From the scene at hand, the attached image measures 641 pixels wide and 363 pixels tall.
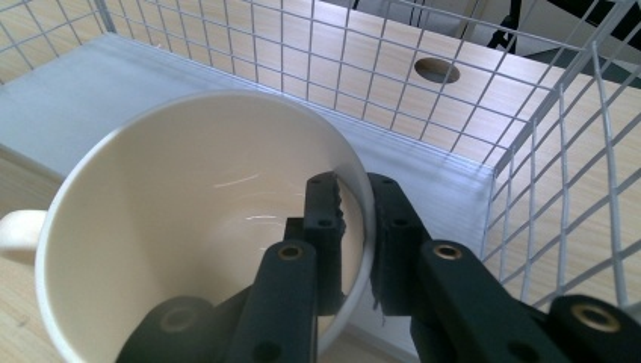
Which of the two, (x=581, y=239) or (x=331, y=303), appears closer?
(x=331, y=303)

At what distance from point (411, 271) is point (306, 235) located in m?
0.027

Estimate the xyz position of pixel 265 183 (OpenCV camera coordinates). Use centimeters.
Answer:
(-2.9, 0.1, 17.8)

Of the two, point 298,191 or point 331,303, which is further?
point 298,191

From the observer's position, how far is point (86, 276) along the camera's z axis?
99 mm

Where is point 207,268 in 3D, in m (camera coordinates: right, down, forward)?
(-0.059, 0.045, 0.172)

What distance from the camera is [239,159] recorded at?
16.8 centimetres

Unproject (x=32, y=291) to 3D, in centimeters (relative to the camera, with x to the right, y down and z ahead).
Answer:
(-16.3, 6.2, 18.5)

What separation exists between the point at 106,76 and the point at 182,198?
0.664 ft

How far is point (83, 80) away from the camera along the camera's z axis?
11.20 inches

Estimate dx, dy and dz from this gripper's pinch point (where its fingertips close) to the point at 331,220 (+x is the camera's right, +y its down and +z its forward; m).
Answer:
(-0.006, 0.001, -0.030)

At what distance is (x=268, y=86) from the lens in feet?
0.962

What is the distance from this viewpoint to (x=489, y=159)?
0.902ft

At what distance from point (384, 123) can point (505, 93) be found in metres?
0.148

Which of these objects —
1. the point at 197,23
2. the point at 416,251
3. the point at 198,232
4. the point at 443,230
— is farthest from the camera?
the point at 197,23

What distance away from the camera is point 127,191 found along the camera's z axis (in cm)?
13.2

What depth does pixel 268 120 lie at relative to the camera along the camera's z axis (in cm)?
14.7

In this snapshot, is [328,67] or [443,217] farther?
[328,67]

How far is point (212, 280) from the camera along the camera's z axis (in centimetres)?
16.9

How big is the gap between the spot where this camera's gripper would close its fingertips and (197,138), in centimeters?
8.0

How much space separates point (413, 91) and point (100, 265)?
11.97 inches

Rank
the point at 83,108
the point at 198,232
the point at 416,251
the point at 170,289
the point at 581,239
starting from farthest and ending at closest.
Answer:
the point at 83,108
the point at 581,239
the point at 198,232
the point at 170,289
the point at 416,251

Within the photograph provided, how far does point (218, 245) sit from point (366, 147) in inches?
5.29

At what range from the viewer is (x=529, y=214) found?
162mm

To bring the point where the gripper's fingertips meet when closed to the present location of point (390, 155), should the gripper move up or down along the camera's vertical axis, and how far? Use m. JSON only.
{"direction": "up", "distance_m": 0.029}

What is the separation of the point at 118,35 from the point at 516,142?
38.3 centimetres

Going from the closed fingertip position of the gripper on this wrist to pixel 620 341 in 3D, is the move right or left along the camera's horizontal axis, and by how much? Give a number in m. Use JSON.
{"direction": "right", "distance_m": 0.038}
